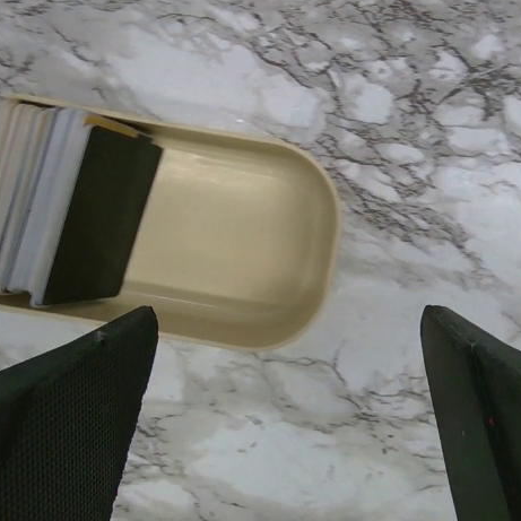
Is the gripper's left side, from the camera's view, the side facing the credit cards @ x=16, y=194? yes
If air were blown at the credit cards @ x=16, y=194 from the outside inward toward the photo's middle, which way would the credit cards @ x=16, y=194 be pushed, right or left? right
